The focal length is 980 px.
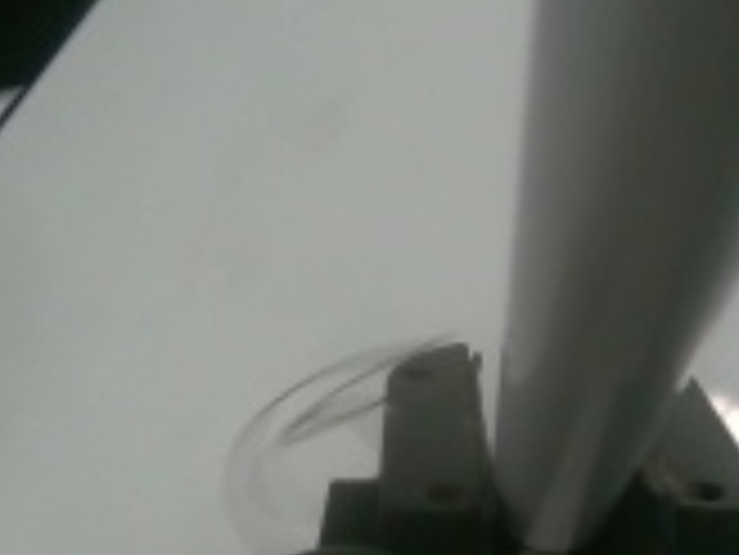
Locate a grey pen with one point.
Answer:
[664,173]

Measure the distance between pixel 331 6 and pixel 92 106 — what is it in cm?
6.1

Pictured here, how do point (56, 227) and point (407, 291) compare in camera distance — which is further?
point (56, 227)

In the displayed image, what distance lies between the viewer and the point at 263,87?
7.32 inches

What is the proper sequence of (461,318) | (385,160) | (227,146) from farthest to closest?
(227,146) > (385,160) > (461,318)

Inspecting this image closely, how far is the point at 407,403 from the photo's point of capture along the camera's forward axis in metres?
0.095

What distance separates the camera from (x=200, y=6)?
20.9cm

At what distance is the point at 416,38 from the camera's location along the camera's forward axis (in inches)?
6.66

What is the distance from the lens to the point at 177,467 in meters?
0.157

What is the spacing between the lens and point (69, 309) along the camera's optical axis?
0.190m

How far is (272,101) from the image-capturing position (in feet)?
0.601

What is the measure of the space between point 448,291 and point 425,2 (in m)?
0.057

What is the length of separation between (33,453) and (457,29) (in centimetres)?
10.5

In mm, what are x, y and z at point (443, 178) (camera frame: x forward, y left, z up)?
(152, -12, 15)

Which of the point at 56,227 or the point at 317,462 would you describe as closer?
the point at 317,462

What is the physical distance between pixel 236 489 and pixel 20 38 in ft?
1.125

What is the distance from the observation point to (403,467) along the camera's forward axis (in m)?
0.083

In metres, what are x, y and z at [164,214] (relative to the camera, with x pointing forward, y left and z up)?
(0.187, 0.037, 0.011)
